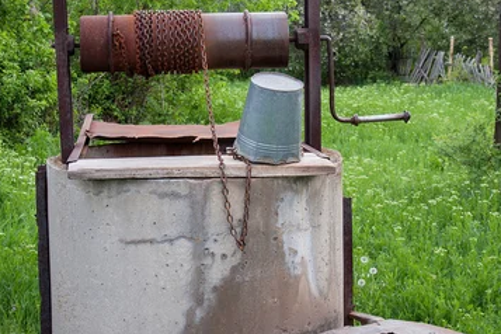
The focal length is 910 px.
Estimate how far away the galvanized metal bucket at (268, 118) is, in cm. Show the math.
Edge pixels: (270, 72), (270, 164)
Real span ≈ 37.6 cm
Span in pixels = 164 - 72 = 92 px
Distance = focal length · real span / span in pixels = 910 · 37.6 / 92 = 371.9 cm
